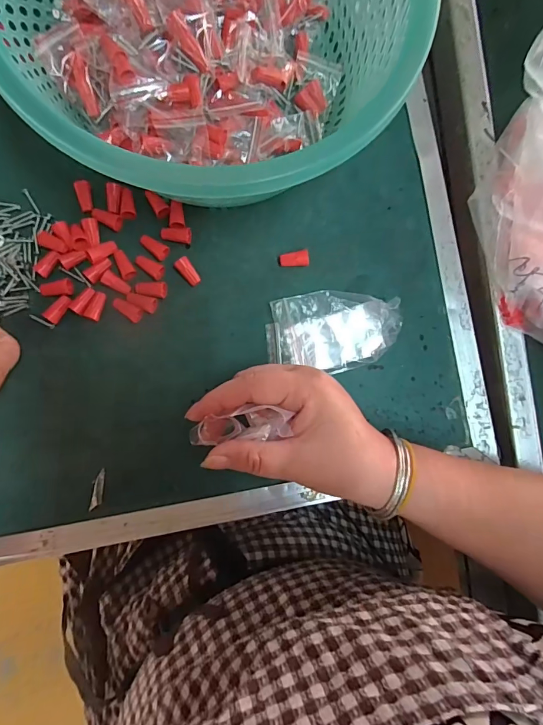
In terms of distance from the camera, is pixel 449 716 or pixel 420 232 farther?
pixel 420 232

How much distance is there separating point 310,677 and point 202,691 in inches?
2.93

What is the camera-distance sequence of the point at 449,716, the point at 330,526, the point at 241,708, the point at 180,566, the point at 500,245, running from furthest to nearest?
the point at 330,526, the point at 180,566, the point at 500,245, the point at 241,708, the point at 449,716

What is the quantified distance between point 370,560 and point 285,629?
0.626ft

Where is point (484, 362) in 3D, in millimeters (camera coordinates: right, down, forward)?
(177, 0, 333)

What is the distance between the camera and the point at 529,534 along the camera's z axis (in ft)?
0.862

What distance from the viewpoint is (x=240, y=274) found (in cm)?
32.7

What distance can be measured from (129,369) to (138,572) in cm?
21.6

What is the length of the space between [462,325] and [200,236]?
229 mm

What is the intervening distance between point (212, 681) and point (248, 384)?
0.174 metres

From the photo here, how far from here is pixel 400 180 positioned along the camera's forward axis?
1.129ft

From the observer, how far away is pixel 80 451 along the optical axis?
0.309 metres

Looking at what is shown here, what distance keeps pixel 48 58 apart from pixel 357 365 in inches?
12.09

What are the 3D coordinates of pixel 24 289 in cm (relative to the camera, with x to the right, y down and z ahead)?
(-19.0, -5.6, 30.9)

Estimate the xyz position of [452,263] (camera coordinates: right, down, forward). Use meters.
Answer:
(0.154, -0.084, 0.341)

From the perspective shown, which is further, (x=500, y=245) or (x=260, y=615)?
(x=500, y=245)

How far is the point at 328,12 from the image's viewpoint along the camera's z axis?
1.092ft

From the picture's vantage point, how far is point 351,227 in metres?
0.337

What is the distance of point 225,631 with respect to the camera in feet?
0.913

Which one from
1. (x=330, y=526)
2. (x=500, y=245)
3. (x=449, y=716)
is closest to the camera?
(x=449, y=716)

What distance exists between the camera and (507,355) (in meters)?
0.331

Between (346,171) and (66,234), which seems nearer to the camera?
(66,234)

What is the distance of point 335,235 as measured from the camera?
336 mm
